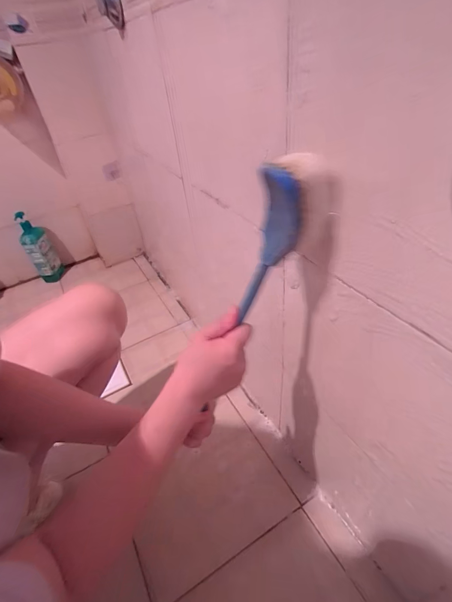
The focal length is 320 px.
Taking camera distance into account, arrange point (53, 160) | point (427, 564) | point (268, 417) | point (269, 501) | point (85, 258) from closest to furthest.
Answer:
point (427, 564)
point (269, 501)
point (268, 417)
point (53, 160)
point (85, 258)

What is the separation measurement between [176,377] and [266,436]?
0.436 meters

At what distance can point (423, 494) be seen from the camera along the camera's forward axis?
36.0 centimetres

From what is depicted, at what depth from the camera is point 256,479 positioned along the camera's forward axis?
64.5 cm

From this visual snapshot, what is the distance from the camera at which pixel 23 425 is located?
380 millimetres

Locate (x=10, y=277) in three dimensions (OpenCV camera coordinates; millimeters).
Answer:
(-823, -91, 1201)

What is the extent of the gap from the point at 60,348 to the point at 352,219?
43.9 centimetres

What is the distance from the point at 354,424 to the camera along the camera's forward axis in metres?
0.432

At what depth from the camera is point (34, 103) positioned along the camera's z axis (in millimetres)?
951

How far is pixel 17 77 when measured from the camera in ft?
2.935

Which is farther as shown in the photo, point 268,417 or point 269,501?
point 268,417

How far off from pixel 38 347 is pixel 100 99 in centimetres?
79.2

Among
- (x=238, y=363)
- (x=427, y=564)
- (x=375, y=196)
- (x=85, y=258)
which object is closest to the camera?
(x=375, y=196)

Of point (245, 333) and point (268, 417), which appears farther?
point (268, 417)

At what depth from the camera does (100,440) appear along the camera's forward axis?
401 millimetres

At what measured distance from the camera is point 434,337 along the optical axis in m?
0.262

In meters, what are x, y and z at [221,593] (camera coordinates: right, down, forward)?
(-0.008, 0.485, 0.522)

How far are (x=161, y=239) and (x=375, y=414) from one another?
40.39 inches

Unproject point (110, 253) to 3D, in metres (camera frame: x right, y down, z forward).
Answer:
(-0.477, -0.198, 1.307)

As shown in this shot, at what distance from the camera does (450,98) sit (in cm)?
19.0

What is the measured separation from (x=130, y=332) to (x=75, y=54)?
768mm

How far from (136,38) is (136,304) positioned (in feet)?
2.384

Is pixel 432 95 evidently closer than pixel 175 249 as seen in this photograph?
Yes
